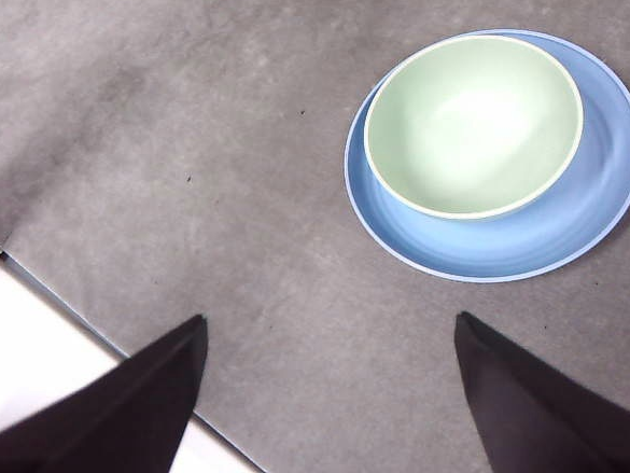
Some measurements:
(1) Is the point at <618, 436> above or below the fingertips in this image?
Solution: below
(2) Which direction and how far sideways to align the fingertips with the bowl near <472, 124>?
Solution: right 0.111 metres
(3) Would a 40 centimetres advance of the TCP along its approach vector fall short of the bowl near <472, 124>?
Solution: nope
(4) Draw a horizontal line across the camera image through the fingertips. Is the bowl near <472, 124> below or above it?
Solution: above
